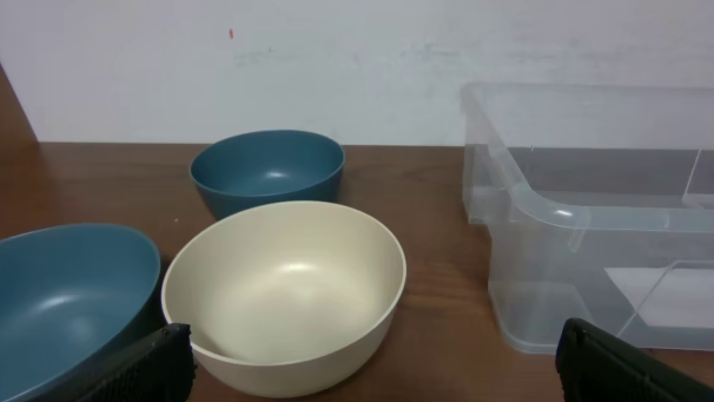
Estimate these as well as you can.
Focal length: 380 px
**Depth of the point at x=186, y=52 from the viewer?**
22 inches.

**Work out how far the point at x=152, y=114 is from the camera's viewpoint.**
24 inches.

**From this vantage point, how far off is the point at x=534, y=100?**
17 inches.

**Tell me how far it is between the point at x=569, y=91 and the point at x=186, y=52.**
20 inches.

